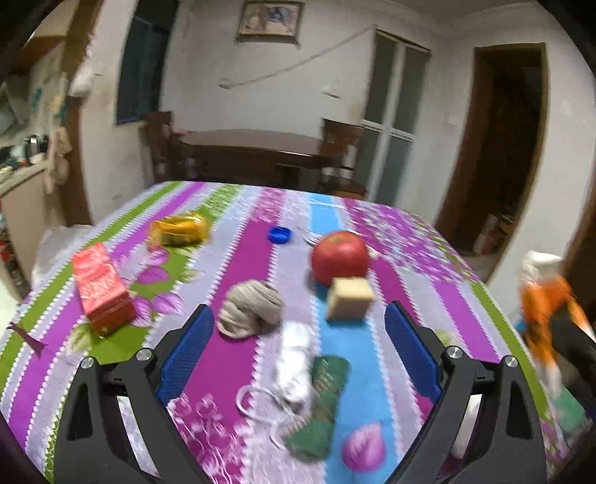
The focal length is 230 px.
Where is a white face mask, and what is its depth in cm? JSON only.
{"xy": [294, 357], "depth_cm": 17.6}
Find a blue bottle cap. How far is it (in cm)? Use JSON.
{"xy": [280, 235], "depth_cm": 38.6}
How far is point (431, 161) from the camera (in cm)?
204.1
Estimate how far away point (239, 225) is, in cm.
40.5
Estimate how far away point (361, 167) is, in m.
2.347
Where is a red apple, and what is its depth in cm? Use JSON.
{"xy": [339, 257], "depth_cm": 26.2}
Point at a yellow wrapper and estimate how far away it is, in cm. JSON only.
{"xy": [181, 227], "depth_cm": 31.2}
